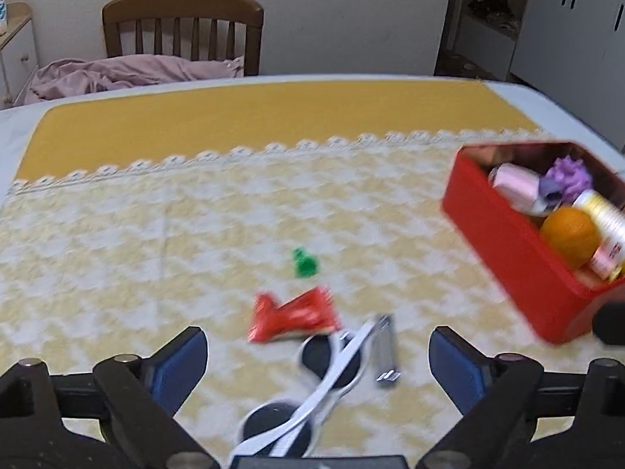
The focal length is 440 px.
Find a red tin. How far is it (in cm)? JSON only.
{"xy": [511, 260], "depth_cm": 32.1}
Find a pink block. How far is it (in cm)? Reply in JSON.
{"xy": [517, 185], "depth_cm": 38.3}
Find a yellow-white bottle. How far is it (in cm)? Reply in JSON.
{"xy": [616, 231], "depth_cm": 33.7}
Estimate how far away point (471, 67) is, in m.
2.838
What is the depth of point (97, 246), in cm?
32.9
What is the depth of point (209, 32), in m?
1.066
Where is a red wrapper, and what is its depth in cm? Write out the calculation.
Pixel: (293, 317)
Edges: (252, 320), (334, 307)
Apparent size = sqrt((334 - 252)**2 + (320 - 307)**2) = 83 px
Real size ~ 5.5 cm
Distance = focal length * real size / apparent size = 440 * 5.5 / 83 = 29.2 cm
